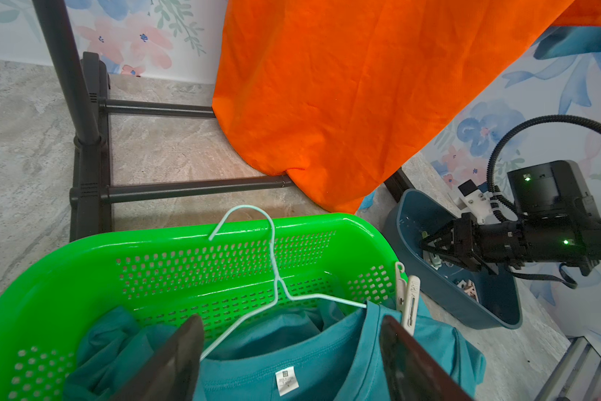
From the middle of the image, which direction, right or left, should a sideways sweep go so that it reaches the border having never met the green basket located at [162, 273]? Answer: Right.
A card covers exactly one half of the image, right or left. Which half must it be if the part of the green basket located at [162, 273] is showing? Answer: Right.
